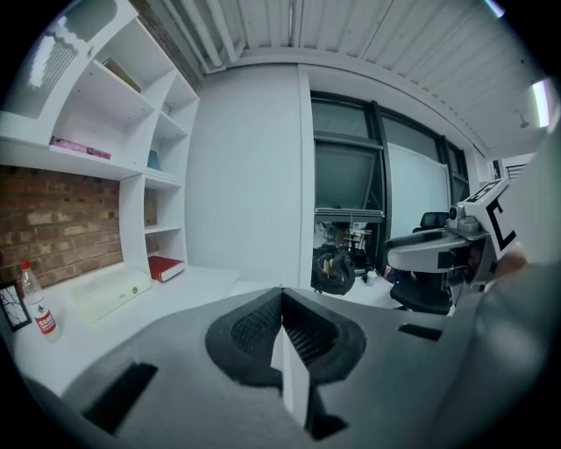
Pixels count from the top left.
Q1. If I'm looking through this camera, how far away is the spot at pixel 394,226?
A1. 1.32 meters.

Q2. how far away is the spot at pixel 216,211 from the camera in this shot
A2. 0.99 meters.

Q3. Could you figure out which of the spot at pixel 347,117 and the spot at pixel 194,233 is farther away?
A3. The spot at pixel 347,117.

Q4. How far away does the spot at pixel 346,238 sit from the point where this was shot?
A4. 1.42 meters.

